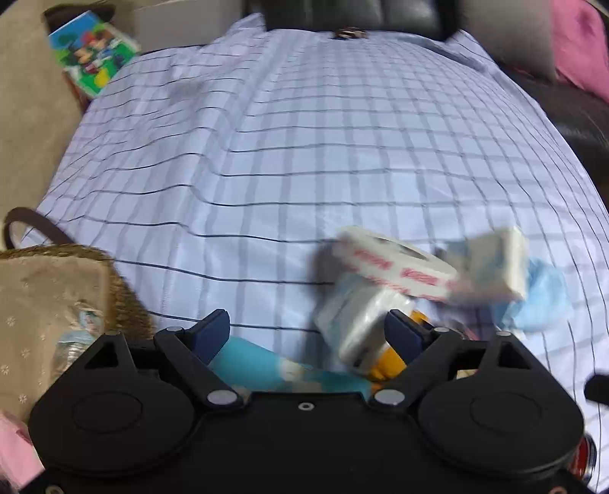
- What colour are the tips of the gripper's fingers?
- The fingertips are dark blue.
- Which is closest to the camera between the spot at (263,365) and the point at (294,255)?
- The spot at (263,365) is closest.
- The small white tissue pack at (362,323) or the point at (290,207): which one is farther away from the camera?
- The farther one is the point at (290,207).
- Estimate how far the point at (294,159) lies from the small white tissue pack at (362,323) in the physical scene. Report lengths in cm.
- They're about 19.4 centimetres apart.
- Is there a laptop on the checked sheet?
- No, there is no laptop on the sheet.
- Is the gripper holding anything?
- It's hard to tell, because the gripper's jaws are right by a pile of items and a white package lies between them.
